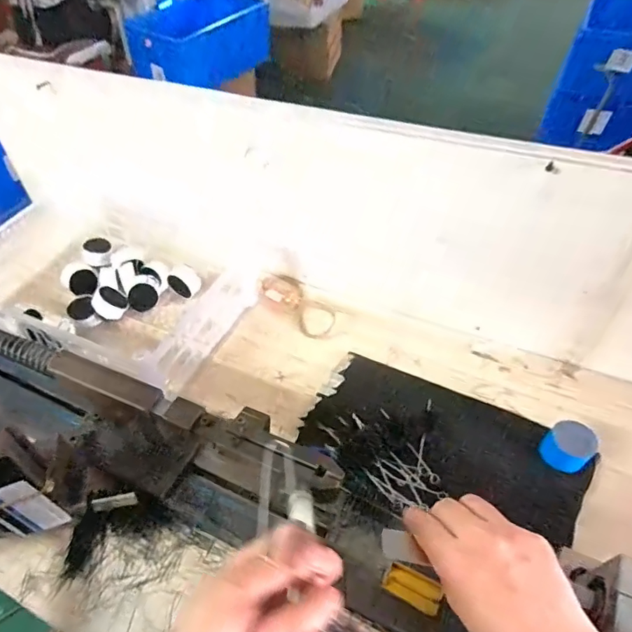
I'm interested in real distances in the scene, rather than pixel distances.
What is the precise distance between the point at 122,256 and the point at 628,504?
78.5 cm

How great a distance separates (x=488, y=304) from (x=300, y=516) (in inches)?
18.38

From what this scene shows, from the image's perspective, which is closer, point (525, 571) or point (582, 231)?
point (525, 571)

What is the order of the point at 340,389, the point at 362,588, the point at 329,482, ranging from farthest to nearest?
1. the point at 340,389
2. the point at 362,588
3. the point at 329,482

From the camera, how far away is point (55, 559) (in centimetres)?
45.4

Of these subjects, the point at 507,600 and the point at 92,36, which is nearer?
the point at 507,600

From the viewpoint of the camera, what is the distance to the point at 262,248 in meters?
0.824

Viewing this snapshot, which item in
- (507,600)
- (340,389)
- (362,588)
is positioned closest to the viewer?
(507,600)

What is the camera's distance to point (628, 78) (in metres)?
2.447

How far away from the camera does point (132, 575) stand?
1.484 feet

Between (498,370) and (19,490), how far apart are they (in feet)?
2.003

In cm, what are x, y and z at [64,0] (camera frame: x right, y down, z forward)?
(-105.0, -126.9, 203.7)

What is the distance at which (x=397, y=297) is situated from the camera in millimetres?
762

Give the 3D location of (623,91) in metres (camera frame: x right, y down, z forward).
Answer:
(1.308, -0.934, 2.465)

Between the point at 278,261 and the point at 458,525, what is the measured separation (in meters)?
0.574

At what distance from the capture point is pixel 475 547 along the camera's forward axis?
30.4 centimetres

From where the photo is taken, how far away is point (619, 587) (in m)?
0.320

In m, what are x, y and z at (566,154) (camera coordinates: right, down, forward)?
(0.243, -0.151, 0.543)

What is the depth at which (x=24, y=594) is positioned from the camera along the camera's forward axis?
42.5cm

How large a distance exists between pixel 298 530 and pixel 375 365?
43.0 centimetres

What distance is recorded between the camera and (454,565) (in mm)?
306

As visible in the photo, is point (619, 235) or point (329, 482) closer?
point (329, 482)

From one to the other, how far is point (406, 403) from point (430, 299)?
0.180m
